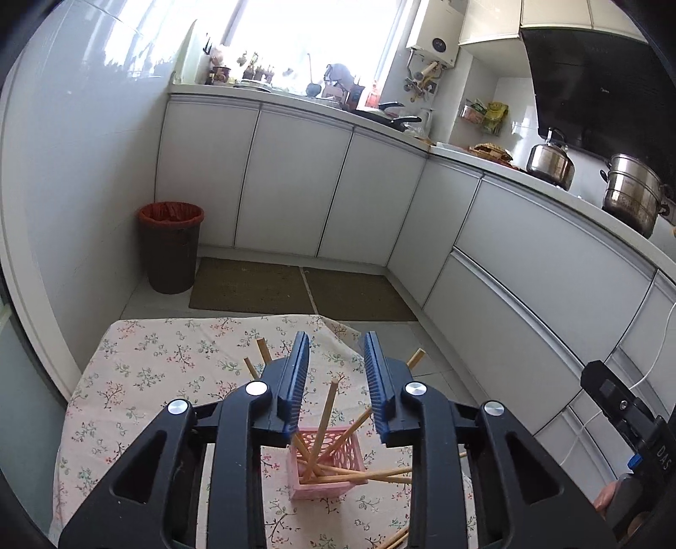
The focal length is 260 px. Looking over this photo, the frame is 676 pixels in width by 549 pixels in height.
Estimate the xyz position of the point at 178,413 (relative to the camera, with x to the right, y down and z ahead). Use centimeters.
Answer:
(-5.0, 4.3, 6.2)

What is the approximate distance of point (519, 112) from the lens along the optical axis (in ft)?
3.473

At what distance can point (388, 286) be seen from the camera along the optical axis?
1386mm

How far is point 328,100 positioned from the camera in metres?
1.243

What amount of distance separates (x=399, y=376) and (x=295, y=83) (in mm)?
1722

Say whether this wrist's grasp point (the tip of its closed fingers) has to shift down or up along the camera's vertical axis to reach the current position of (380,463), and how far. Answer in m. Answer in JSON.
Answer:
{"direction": "down", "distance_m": 0.247}

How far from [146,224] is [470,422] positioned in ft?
3.079

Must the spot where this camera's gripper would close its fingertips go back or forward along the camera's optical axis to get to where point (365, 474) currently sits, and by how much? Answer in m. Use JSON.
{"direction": "forward", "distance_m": 0.067}

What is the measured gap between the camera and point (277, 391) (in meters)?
0.081

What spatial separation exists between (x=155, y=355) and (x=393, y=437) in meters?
0.441

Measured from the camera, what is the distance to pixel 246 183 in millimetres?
975

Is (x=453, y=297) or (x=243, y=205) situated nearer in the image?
(x=453, y=297)

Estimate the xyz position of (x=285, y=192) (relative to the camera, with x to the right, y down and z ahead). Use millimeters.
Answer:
(-224, -352, 1048)

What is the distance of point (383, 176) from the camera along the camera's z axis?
3.688 ft

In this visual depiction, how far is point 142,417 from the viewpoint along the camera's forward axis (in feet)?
0.826

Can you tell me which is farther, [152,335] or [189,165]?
[189,165]

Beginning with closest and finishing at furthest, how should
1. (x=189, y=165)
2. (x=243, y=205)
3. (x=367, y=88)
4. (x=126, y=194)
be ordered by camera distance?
(x=126, y=194), (x=189, y=165), (x=243, y=205), (x=367, y=88)

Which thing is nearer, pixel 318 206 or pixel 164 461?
pixel 164 461

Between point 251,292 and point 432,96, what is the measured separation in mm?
1695

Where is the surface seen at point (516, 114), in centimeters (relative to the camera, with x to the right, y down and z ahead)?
(109.0, -99.4, 108.2)

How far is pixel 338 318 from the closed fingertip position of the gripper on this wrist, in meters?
0.919

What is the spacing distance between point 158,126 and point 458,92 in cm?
163.9

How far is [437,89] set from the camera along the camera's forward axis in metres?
1.371

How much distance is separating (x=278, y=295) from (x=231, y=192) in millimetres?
472

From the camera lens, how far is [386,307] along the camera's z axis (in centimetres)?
120.9

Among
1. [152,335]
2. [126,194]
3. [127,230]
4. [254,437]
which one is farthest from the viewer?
[127,230]

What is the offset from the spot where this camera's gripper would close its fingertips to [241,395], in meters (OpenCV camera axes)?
(-0.032, 0.004, -0.056)
